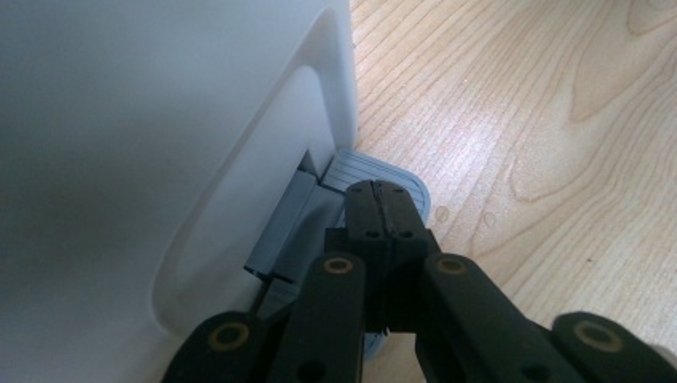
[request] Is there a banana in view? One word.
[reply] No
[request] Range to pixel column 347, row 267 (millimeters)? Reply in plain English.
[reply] Pixel column 347, row 267 is at a depth of 70 mm.
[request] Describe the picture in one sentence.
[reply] A black gripper reaches over a grey ribbed pedal at the base of a pale grey container on a light wood-grain surface.
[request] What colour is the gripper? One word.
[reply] Black
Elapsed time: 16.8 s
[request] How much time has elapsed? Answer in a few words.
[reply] 16.8 seconds
